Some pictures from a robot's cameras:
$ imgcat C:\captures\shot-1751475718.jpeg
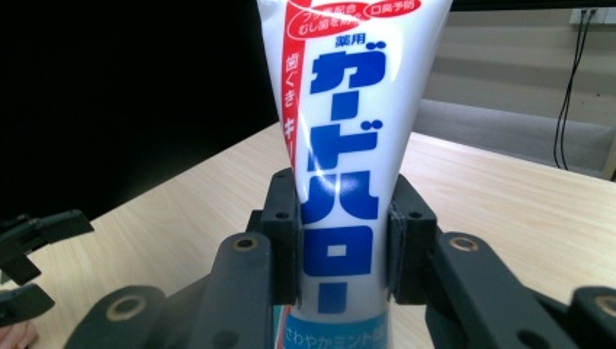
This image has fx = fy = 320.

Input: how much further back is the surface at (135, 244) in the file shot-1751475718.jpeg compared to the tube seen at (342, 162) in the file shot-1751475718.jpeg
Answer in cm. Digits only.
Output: 29.9
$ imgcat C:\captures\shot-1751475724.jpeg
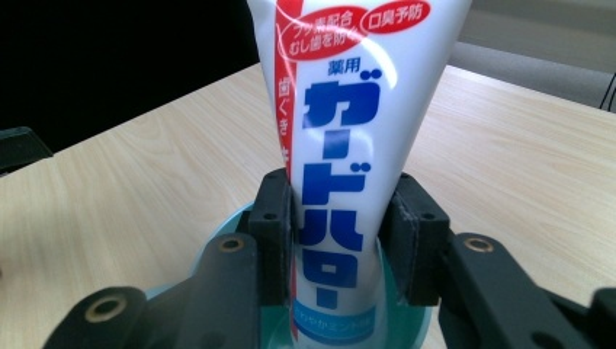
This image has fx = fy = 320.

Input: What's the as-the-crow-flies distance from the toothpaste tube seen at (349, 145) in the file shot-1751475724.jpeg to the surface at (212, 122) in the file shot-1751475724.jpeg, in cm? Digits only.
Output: 33.1
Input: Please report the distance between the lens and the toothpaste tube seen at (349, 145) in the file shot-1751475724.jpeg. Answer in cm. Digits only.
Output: 7.8
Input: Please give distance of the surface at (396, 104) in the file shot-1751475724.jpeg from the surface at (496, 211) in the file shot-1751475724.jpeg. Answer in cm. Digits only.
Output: 21.3
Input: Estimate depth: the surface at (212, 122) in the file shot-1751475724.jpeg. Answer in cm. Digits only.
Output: 37.9
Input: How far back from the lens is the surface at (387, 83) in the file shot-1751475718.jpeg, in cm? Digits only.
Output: 8.3
